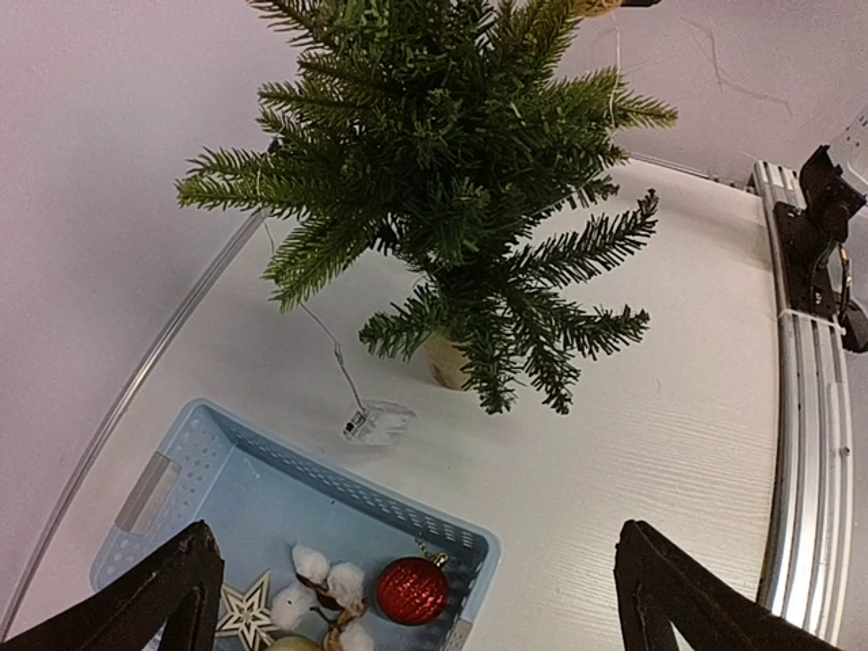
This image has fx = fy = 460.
Comparing closeness to the camera, which of these claims is a mistake: the tree @ (431, 139) is nearer or the white pompom @ (312, 563) is nearer? Format: JSON -> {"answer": "the white pompom is nearer"}
Suppose a sound pulse were emitted from the camera. Which would it hit later, the tree @ (431, 139) or the red bauble @ (411, 586)? Format: JSON -> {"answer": "the red bauble"}
If columns are counted from the image's left edge, is the tree @ (431, 139)'s column number minus the gold star @ (246, 620)'s positive or negative? Format: JSON -> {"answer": "positive"}
Which side of the gold star @ (246, 620) is the inner side, facing the red bauble @ (411, 586), in the image, left or right? Format: JSON -> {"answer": "right"}
